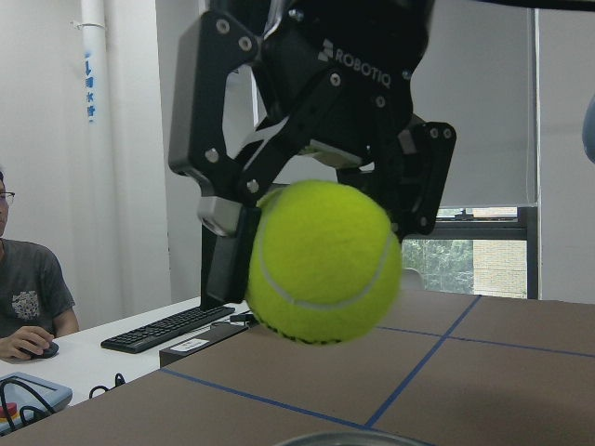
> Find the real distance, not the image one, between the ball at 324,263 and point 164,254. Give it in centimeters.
approximately 226.2 centimeters
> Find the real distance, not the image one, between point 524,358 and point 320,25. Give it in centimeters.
approximately 72.9 centimeters
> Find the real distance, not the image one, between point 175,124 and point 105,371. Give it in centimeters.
approximately 97.8 centimeters
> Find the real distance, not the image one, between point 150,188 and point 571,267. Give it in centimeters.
approximately 217.7 centimeters
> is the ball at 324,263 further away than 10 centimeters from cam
yes
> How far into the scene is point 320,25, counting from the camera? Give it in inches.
approximately 9.4 inches
